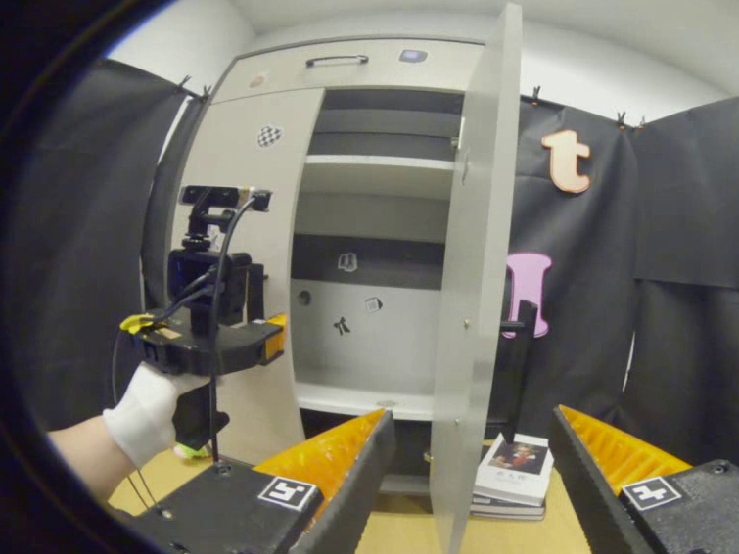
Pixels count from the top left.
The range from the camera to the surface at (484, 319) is 17 cm.
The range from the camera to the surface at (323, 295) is 77 cm.
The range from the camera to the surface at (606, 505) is 5 cm.
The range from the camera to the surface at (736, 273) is 39 cm.
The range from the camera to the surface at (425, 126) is 59 cm.
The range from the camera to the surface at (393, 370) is 75 cm.
